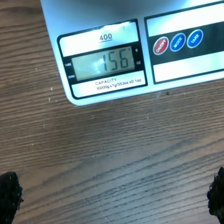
Input: Quick check: fingertips to the scale seen at <188, 69>, along the approach axis, how far, in centimeters? Answer in JSON.
Output: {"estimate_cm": 10.4}
Input: how far left right up down to get on the scale seen at <188, 69>
Answer in centimeters. Answer in JSON. Use signs: + is left and down.
Output: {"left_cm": -6.0, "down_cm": -2.8}
